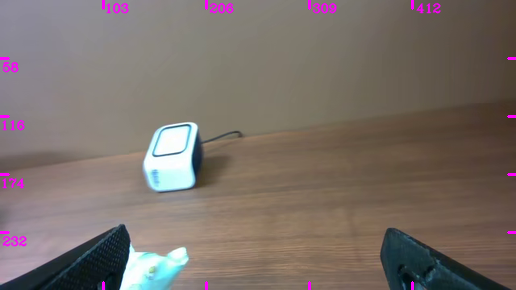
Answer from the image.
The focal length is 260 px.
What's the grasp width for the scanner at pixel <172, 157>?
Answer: approximately 11.0 cm
